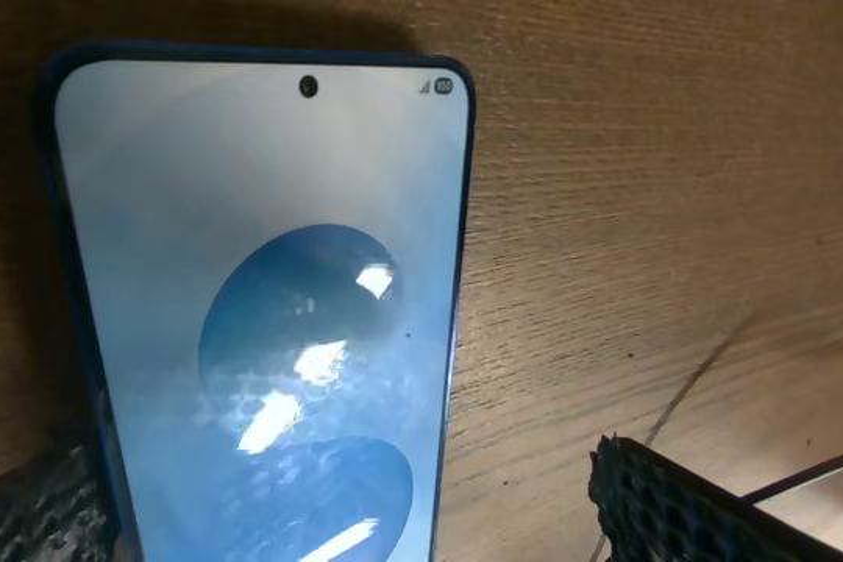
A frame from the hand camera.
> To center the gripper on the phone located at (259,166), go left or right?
Left!
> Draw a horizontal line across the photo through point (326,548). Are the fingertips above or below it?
In the photo, the fingertips are above point (326,548).
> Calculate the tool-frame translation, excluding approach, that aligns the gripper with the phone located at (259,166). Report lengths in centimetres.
Shift 1.6 centimetres left and 5.4 centimetres up.
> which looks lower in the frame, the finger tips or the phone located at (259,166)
In the frame, the finger tips appear lower than the phone located at (259,166).
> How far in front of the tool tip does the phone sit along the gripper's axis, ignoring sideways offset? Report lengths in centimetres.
Around 0.6 centimetres forward.
